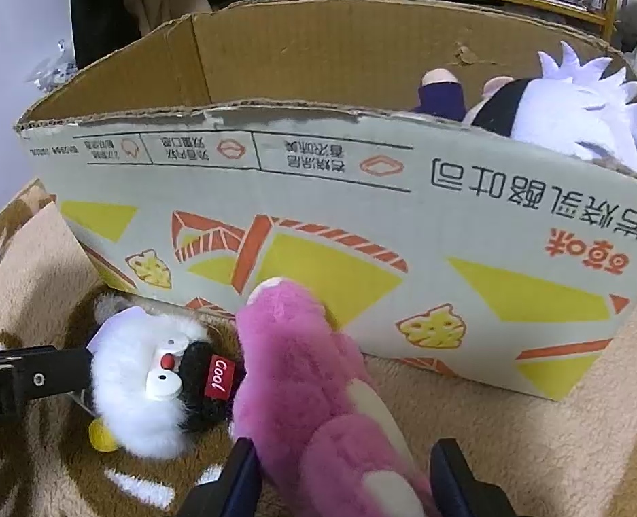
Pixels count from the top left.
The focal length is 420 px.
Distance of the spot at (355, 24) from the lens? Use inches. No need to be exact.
Its depth is about 8 in.
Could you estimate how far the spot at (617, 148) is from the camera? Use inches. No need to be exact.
3 in.
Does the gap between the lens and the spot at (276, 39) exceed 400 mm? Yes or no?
No.
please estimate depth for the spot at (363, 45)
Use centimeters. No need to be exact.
I'd say 21 cm.
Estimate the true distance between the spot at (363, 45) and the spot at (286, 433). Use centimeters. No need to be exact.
Straight line: 20 cm.
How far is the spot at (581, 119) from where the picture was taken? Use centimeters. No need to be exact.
Roughly 9 cm from the viewpoint.
